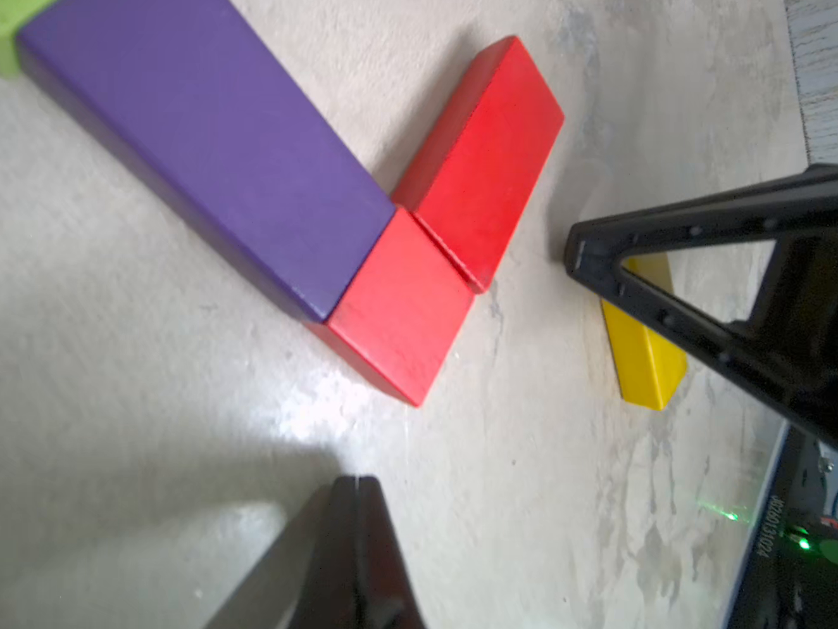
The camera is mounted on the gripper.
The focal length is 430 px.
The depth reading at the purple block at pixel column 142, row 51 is six centimetres.
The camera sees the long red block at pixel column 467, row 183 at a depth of ten centimetres.
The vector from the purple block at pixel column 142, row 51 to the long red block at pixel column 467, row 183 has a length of seven centimetres.
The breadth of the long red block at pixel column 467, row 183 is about three centimetres.
